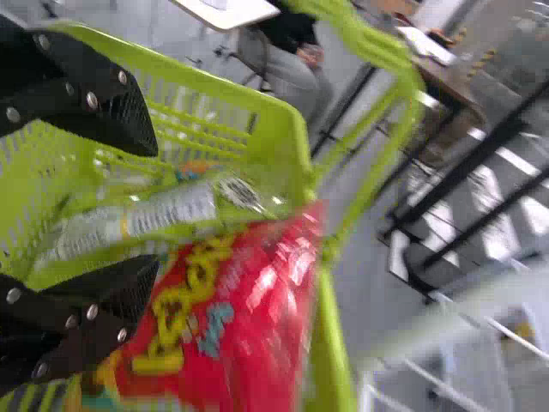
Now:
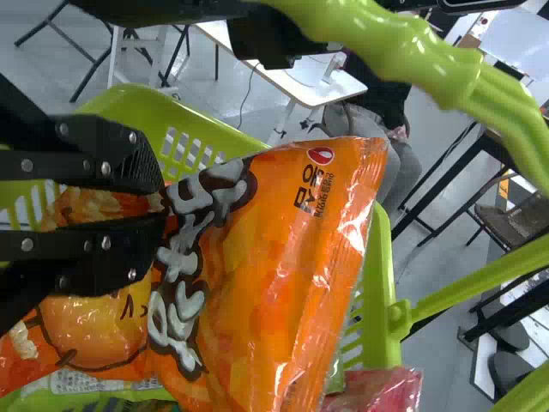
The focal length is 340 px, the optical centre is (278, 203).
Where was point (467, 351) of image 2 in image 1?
[384, 247]
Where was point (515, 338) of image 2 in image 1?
[419, 230]
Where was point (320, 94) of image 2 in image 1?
[231, 17]
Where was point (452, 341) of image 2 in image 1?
[372, 241]
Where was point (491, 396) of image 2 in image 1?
[405, 280]
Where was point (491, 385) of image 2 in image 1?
[404, 271]
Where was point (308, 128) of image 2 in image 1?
[223, 56]
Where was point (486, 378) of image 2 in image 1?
[401, 267]
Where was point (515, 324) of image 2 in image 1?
[419, 219]
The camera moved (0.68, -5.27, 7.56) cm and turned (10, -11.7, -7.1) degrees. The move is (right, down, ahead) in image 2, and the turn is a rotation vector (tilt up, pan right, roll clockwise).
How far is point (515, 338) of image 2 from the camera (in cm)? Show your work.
Match in image 1: (419, 230)
Lens distortion: small
Corrected for the turn = (419, 230) rotated by (-10, 11.7, 7.1) degrees = (507, 323)
Parallax in y = 323 − 338 = -15 px
Pixels from centre = 323 − 203 = 120 px
Depth = (focal length × move down − pixels from centre × move ahead) / parallax = (340 × (-5.27) − 120 × 7.56) / (-15) = (-1791.8 − 907.2) / (-15) = -2699 / (-15) = 179.9 cm
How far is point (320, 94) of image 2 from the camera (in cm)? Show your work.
Match in image 1: (231, 17)
Lens distortion: small
Corrected for the turn = (231, 17) rotated by (-10, 11.7, 7.1) degrees = (320, 88)
Parallax in y = 88 − 94 = -6 px, too small to triangulate
Estimated depth ≈ 120.2 cm
